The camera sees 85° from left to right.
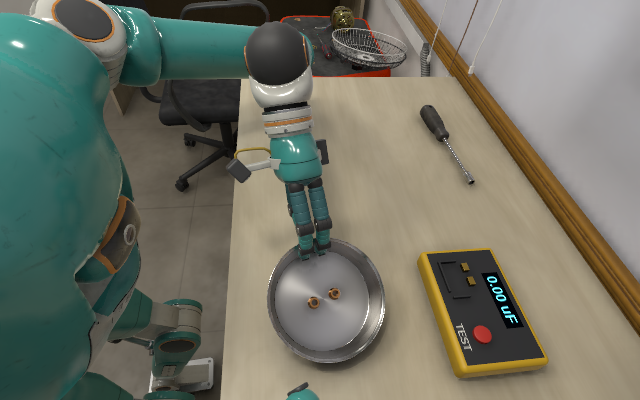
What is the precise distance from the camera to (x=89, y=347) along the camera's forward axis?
0.40m

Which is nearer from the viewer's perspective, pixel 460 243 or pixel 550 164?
pixel 460 243

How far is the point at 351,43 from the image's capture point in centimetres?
137.0

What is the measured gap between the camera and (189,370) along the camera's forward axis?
113.3cm

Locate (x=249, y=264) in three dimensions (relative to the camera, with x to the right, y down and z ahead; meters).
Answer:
(-0.105, 0.096, 0.522)

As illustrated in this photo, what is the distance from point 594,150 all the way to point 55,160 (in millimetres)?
724

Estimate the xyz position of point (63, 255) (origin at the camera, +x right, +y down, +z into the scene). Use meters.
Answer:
(-0.225, 0.049, 0.306)

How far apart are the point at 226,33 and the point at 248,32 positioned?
1.66 inches

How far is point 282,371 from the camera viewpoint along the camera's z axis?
0.43 m

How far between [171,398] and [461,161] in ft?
2.50

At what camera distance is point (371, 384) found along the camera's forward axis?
0.42 metres

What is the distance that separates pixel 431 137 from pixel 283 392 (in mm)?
574

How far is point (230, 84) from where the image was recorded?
1.46 meters

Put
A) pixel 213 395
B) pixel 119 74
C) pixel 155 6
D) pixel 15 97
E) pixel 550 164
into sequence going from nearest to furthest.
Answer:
pixel 15 97
pixel 119 74
pixel 550 164
pixel 213 395
pixel 155 6

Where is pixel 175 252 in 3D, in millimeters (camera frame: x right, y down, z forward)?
(-608, 221, 1470)

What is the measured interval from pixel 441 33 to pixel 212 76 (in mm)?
767

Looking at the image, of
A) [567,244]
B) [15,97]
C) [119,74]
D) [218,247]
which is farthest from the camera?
[218,247]

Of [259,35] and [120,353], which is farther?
[120,353]

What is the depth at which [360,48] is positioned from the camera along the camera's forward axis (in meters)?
1.39

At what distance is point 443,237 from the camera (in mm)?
577

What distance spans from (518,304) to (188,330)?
68.7cm

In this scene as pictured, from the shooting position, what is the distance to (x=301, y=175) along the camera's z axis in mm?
393

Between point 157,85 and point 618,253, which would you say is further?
point 157,85
